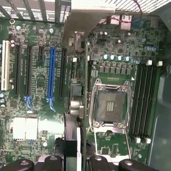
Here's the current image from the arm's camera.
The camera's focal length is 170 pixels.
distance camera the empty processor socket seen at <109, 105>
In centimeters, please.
33.3 centimetres or so.
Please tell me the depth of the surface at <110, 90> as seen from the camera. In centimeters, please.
The depth is 33.1 centimetres.
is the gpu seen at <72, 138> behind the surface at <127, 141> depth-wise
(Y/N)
N
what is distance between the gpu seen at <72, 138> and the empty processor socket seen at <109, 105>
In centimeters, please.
It comes to 22.1 centimetres.
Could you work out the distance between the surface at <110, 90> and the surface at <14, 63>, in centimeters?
They're about 18.4 centimetres apart.
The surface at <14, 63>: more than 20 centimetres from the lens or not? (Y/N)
Y
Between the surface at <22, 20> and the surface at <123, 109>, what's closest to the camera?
I'd say the surface at <22, 20>.
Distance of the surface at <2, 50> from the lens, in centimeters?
Roughly 28.6 centimetres.
